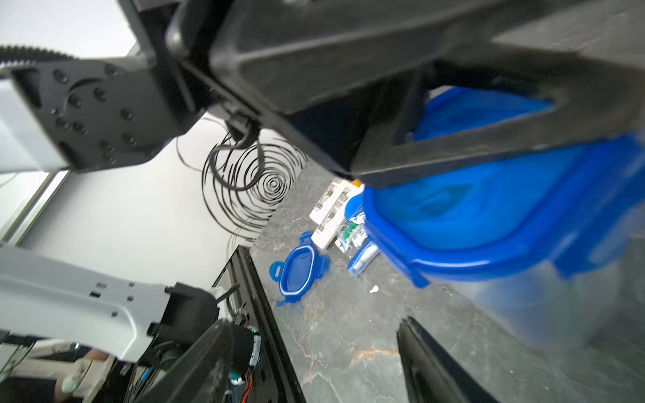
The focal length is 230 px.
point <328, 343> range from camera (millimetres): 262
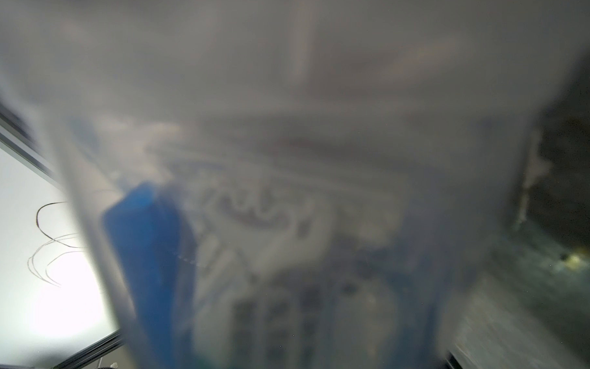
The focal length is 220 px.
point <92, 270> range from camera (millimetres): 486
